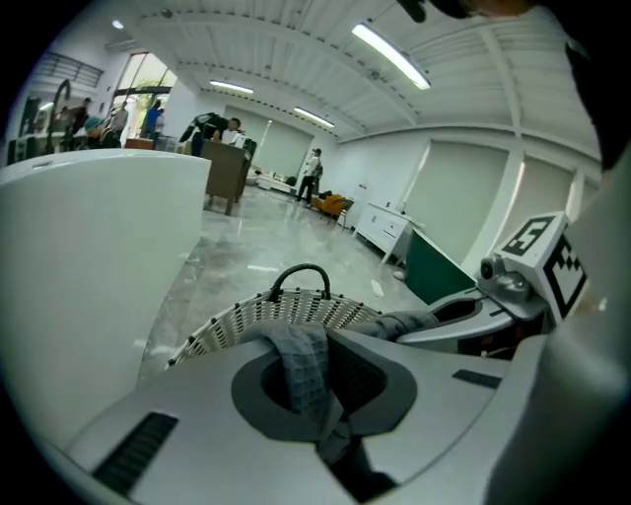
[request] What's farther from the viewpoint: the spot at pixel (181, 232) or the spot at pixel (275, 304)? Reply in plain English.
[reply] The spot at pixel (181, 232) is the more distant one.
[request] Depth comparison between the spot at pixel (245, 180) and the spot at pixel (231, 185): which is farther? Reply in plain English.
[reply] Looks like the spot at pixel (245, 180).
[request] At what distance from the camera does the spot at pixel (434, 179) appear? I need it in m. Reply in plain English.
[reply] Close to 2.11 meters.
